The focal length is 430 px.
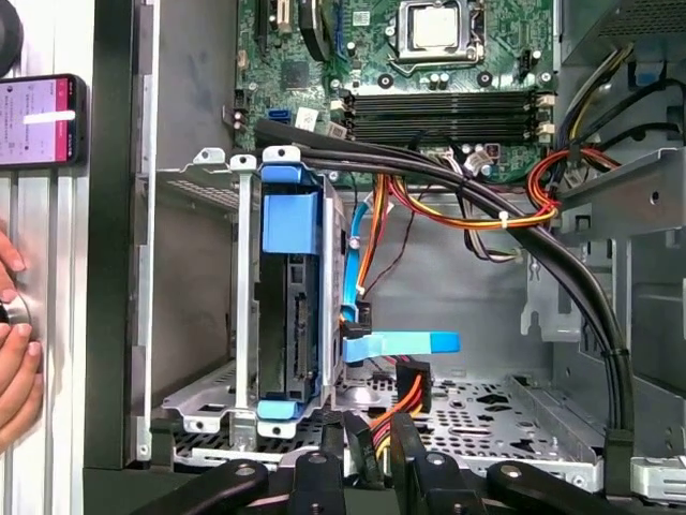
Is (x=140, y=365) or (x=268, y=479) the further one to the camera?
(x=140, y=365)

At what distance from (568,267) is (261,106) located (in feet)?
0.826

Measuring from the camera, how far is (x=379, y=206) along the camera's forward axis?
26.8cm

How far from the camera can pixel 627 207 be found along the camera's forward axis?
21.4cm

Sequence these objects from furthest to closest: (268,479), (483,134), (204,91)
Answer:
(483,134)
(204,91)
(268,479)

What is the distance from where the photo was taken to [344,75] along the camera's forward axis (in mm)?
330

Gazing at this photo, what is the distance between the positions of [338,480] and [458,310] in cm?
25.3

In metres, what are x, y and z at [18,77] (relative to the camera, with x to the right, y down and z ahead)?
(-0.284, -0.162, 0.367)

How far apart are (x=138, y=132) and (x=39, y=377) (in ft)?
0.980

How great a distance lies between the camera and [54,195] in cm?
37.6

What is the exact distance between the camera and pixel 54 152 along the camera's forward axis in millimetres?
361

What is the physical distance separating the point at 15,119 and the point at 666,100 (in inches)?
20.86

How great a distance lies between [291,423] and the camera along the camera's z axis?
0.187 meters

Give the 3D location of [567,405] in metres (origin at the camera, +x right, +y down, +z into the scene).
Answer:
(0.145, 0.092, 0.271)

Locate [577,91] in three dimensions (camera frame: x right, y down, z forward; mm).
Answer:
(178, -130, 319)

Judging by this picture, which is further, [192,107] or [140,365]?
[192,107]

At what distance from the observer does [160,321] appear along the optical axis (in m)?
0.232

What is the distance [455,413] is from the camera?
0.828ft

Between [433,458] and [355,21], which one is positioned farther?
[355,21]

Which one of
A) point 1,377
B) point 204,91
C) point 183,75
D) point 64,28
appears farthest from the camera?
point 64,28

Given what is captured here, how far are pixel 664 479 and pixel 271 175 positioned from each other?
0.197 m

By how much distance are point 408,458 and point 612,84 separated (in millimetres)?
329

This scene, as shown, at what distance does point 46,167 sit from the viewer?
0.365 meters
